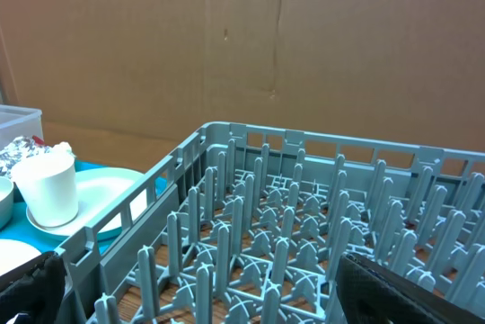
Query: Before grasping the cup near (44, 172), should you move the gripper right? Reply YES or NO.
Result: NO
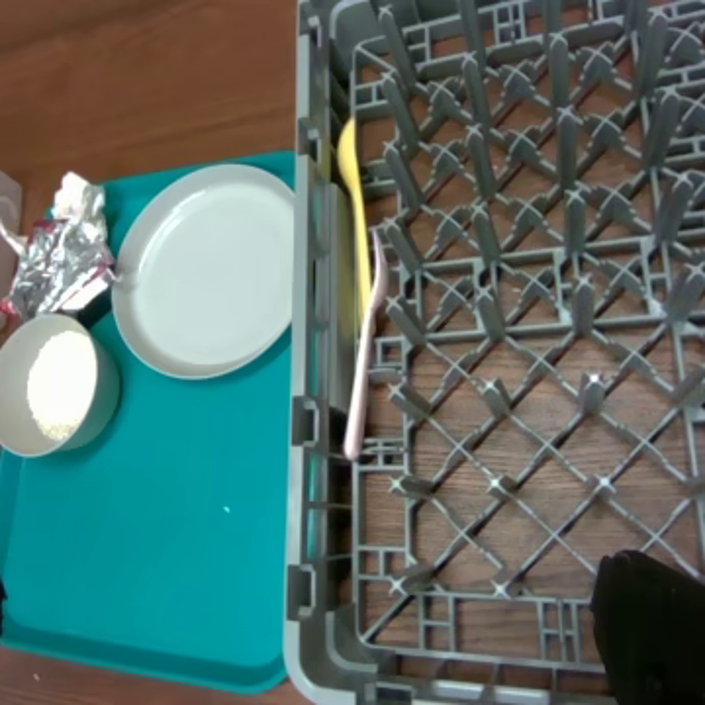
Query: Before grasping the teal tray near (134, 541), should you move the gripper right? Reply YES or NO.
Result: NO
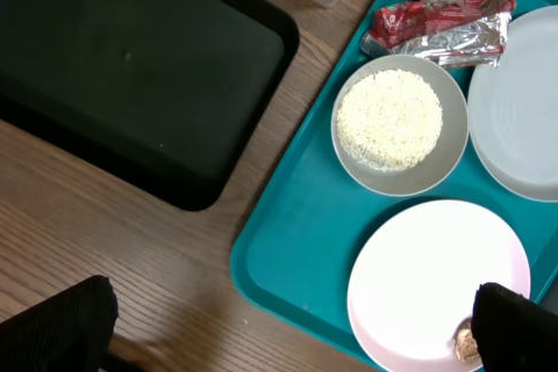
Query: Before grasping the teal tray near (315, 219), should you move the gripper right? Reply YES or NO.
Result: YES
